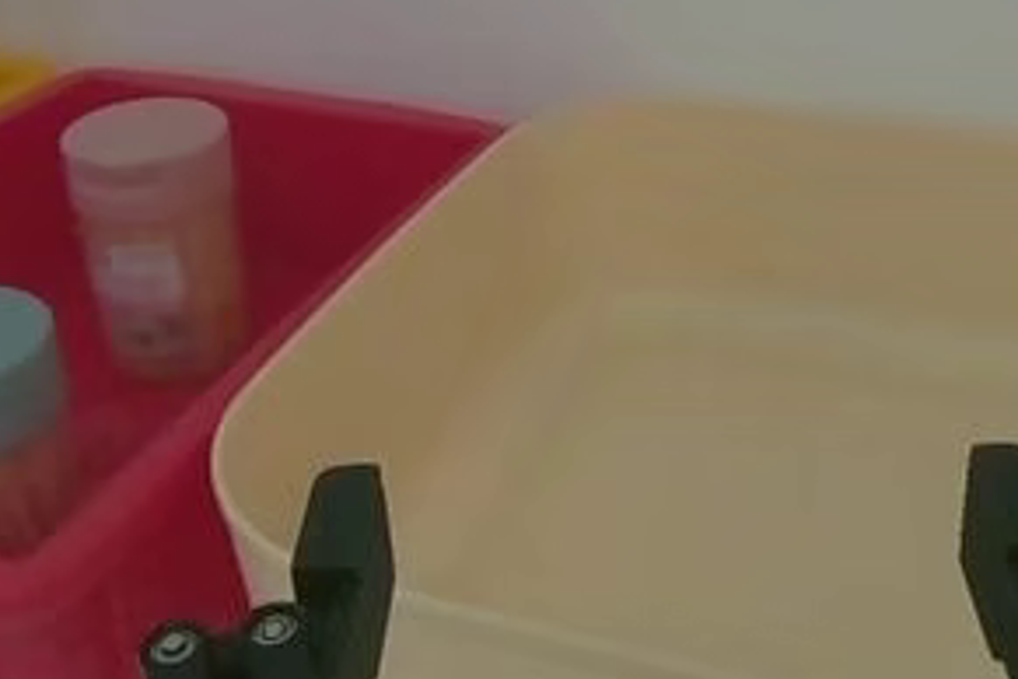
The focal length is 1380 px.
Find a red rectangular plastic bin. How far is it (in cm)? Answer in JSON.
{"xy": [29, 656], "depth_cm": 27.0}
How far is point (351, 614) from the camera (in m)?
0.154
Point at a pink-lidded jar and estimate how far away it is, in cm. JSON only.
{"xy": [145, 162], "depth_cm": 40.3}
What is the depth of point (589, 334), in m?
0.462
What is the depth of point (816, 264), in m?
0.464
